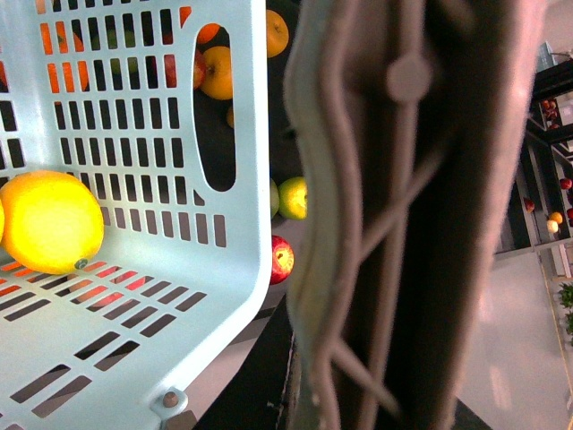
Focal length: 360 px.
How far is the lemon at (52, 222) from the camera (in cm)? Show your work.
Physical size ≈ 7.6 cm
Edge pixels: (52, 171), (52, 274)
Apparent size = 274 − 171 = 103 px
Depth = focal length × physical size ÷ apparent size = 360 × 7.6 ÷ 103 = 26.6 cm
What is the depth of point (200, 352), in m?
0.196
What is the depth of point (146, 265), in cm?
27.5
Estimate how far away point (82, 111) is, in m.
0.270
